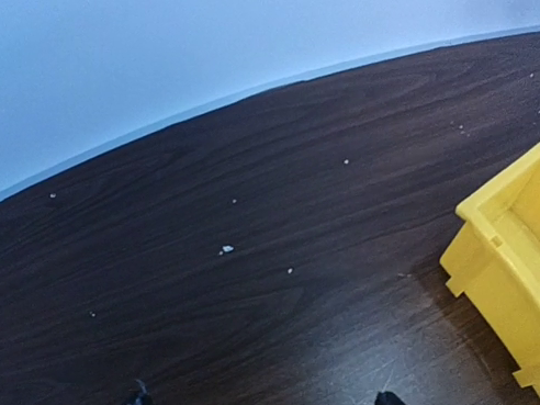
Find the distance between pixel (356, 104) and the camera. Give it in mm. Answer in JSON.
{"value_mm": 390}
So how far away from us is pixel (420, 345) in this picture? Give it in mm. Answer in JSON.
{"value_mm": 238}
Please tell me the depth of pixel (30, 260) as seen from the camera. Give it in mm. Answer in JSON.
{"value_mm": 309}
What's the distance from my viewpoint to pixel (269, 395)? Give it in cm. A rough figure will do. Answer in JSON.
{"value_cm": 23}
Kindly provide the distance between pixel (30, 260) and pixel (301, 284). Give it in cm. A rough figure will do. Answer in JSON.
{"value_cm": 26}
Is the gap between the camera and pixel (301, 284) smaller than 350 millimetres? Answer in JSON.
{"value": true}
